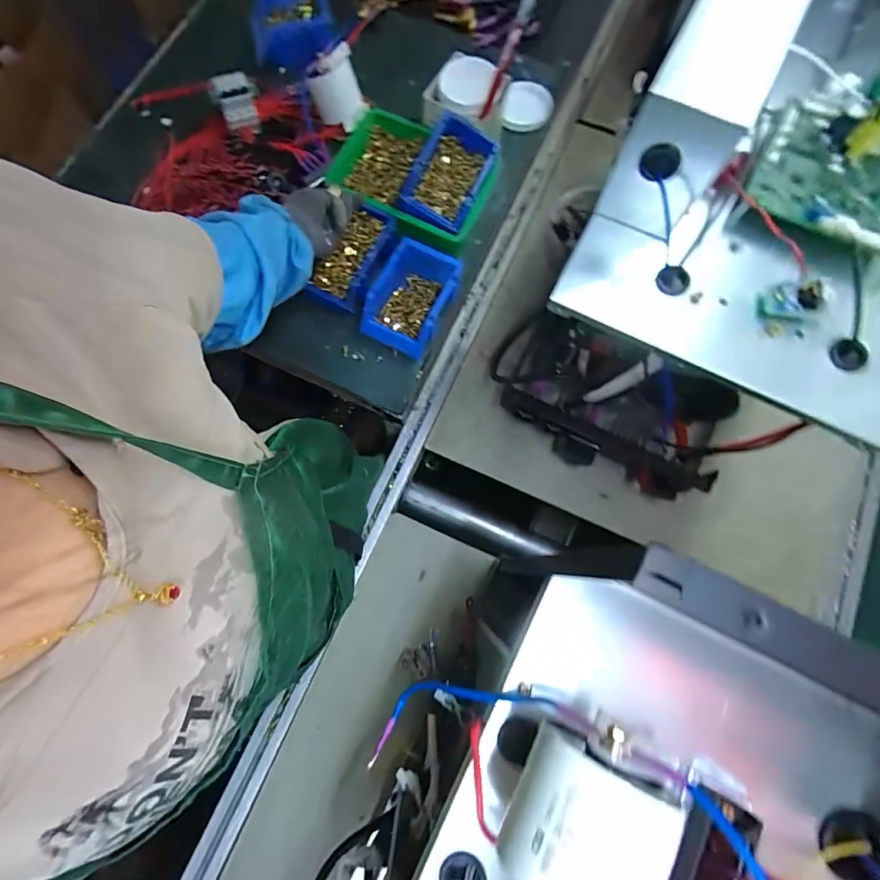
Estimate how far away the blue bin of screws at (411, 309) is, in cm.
70.5
